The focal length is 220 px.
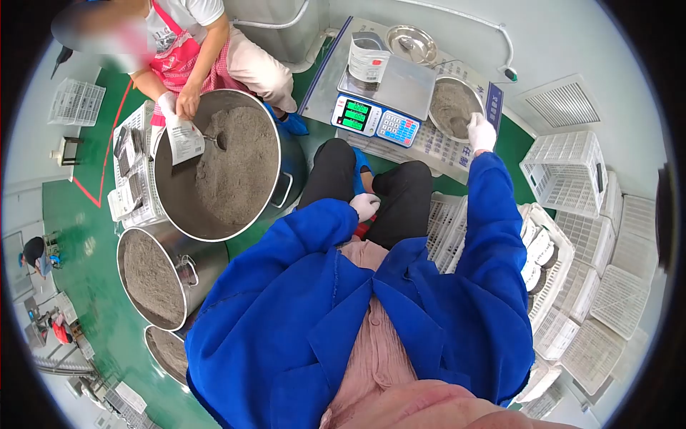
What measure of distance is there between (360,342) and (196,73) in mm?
767

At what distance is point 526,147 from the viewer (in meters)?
1.066

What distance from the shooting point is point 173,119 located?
1.485ft

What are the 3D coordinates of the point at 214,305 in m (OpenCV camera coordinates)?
(-0.150, 0.105, 0.219)

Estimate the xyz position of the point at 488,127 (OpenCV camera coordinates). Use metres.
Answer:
(0.391, -0.236, 0.438)

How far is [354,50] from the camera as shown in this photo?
0.397 metres

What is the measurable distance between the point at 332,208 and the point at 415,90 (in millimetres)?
478

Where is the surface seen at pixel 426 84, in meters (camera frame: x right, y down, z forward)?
(0.294, -0.449, 0.591)

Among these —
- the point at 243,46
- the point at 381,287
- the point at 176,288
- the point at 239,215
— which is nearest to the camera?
the point at 381,287

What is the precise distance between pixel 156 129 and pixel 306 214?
773 mm

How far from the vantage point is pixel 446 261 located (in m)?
0.781

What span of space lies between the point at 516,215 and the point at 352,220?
38.4 centimetres

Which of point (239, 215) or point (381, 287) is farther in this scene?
point (239, 215)

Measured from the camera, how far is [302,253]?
405mm

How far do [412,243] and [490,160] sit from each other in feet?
0.980

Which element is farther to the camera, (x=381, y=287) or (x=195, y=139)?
(x=195, y=139)

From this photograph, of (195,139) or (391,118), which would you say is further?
(391,118)

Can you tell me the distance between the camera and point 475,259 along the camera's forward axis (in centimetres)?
34.2

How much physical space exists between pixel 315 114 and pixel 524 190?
1.530 metres

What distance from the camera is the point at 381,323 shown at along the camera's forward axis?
0.804ft

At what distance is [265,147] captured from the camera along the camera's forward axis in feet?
2.698

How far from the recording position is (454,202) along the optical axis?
87.0 cm

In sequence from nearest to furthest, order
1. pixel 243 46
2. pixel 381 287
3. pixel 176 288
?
pixel 381 287 → pixel 243 46 → pixel 176 288
